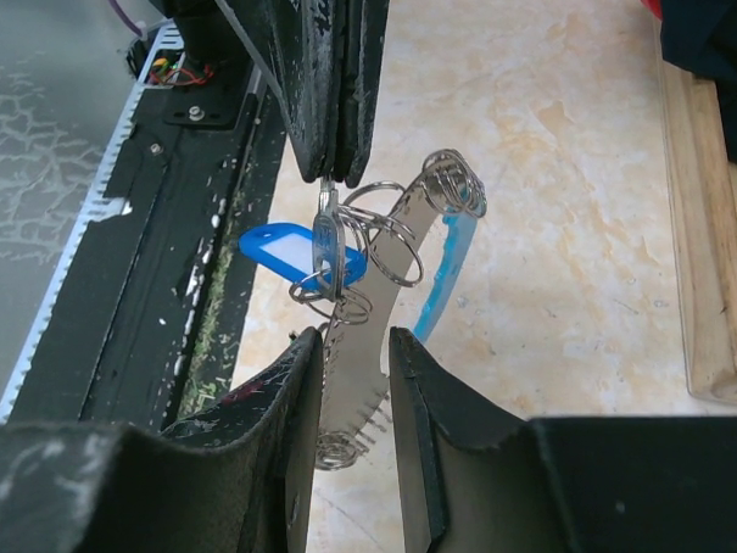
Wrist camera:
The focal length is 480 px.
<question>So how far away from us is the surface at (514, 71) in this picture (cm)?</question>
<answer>It's 45.6 centimeters away.</answer>
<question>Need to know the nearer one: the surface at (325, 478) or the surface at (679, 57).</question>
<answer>The closer one is the surface at (325, 478).</answer>
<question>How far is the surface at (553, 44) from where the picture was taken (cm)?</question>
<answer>The depth is 46.7 centimeters.</answer>
